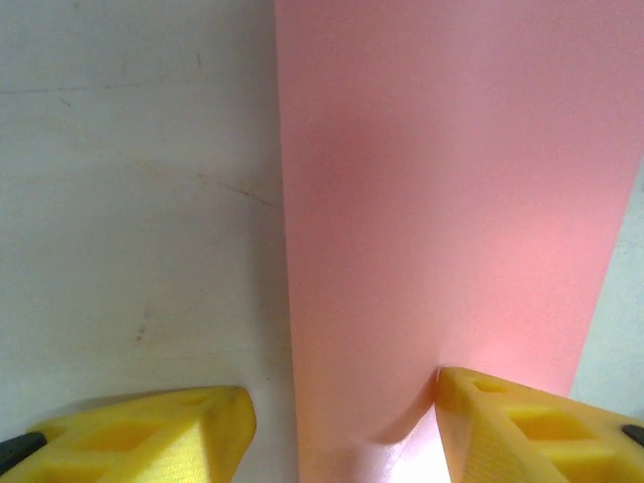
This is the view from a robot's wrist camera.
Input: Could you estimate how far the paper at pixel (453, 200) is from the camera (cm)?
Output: 8.5
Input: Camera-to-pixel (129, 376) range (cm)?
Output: 8.0
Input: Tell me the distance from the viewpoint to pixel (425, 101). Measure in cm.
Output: 7.5
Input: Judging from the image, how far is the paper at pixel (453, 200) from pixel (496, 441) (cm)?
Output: 4.7
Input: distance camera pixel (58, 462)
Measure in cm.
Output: 5.9
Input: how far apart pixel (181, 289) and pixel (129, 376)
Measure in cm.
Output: 2.3
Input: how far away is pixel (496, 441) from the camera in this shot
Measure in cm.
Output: 6.2
